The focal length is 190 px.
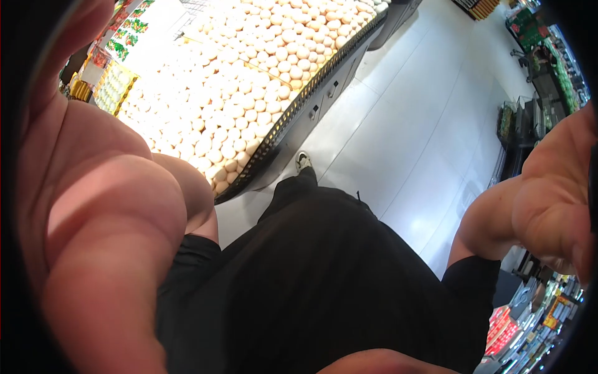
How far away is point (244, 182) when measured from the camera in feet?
2.185

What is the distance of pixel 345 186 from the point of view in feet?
4.824

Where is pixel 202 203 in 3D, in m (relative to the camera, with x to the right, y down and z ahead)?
(-0.136, 0.019, 0.214)

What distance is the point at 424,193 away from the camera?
147.3 cm

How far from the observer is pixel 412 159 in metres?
1.453

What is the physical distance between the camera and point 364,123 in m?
1.430

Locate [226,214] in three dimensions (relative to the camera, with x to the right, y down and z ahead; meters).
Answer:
(-0.671, 0.208, 1.423)

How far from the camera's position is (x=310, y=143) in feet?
4.917

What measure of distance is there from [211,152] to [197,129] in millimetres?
99

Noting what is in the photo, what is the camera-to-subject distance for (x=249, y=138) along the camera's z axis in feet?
1.928

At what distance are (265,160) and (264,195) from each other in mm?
920

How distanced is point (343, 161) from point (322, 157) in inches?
6.49

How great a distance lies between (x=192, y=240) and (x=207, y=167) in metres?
0.422

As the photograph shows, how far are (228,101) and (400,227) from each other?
1.496 metres

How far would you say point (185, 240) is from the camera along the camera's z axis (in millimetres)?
201

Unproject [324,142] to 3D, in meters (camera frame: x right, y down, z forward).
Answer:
(0.110, -0.357, 1.468)

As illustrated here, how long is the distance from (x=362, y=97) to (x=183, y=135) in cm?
140.7

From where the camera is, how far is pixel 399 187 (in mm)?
1453
